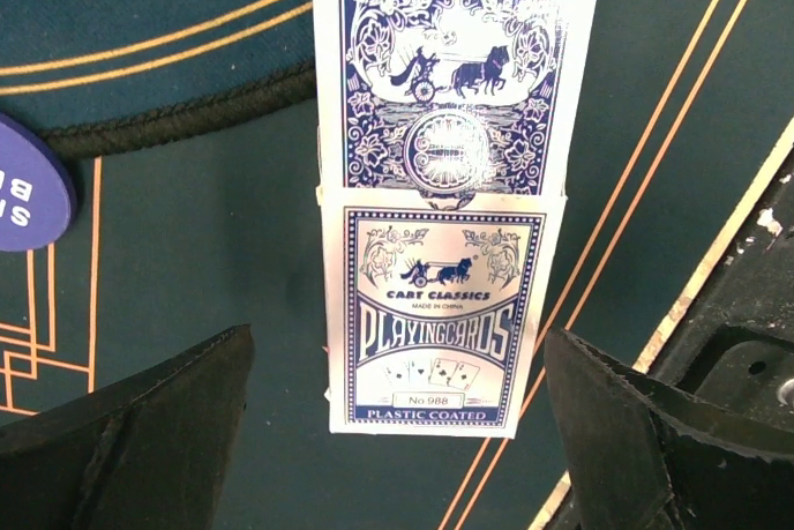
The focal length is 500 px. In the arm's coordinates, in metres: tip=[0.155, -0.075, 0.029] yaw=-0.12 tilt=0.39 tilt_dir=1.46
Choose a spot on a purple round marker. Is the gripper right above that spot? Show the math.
Purple round marker: at (1, 189)
Where the gripper would land: (399, 334)
Offset right in the image ≈ -0.111 m
Offset up in the image ≈ 0.043 m
Image right, in the arm's axes = (cos(yaw), sin(yaw)) = (cos(-0.12), sin(-0.12)) = (0.993, -0.120)
Image up, in the arm's axes = (-sin(yaw), cos(yaw)) = (0.120, 0.993)
Move = offset right × image right + offset up × image up = -0.111 × (0.993, -0.120) + 0.043 × (0.120, 0.993) = (-0.105, 0.056) m
Target = tip + move = (0.155, -0.075) + (-0.105, 0.056) = (0.050, -0.019) m
Length of the move = √((-0.105)² + 0.056²) = 0.119 m
Lined up (within 0.02 m)? 0.119 ≥ 0.02, so no
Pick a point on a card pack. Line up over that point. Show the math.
Card pack: at (449, 56)
Where the gripper would land: (399, 334)
Offset right in the image ≈ 0.014 m
Offset up in the image ≈ 0.079 m
Image right, in the arm's axes = (cos(yaw), sin(yaw)) = (cos(-0.12), sin(-0.12)) = (0.993, -0.120)
Image up, in the arm's axes = (-sin(yaw), cos(yaw)) = (0.120, 0.993)
Move = offset right × image right + offset up × image up = 0.014 × (0.993, -0.120) + 0.079 × (0.120, 0.993) = (0.023, 0.077) m
Target = tip + move = (0.155, -0.075) + (0.023, 0.077) = (0.178, 0.002) m
Length of the move = √(0.023² + 0.077²) = 0.080 m
Lined up before the move (within 0.02 m)? 0.080 ≥ 0.02, so no
